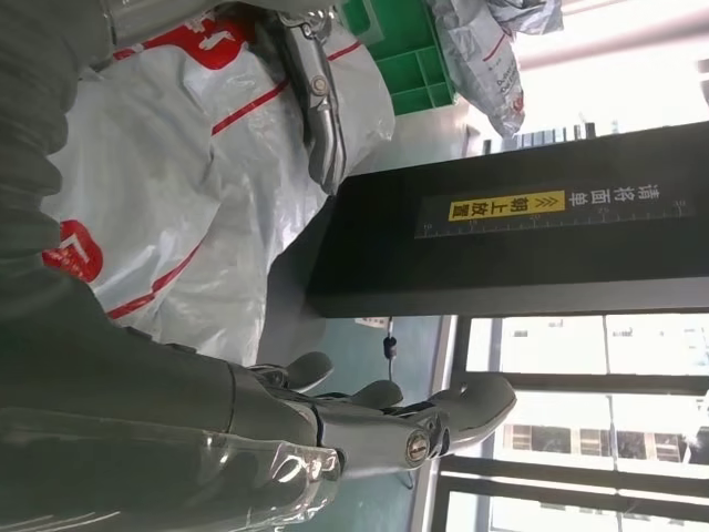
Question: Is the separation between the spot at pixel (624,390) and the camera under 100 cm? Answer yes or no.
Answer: no

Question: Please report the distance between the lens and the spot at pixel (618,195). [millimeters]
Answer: approx. 337 mm

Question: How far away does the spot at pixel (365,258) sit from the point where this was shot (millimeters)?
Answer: approx. 406 mm

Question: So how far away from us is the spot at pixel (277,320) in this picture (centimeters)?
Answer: approx. 37.3 cm

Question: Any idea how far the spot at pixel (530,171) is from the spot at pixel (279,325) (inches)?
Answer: approx. 9.4 in

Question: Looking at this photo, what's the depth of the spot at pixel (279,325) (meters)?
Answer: approx. 0.375 m

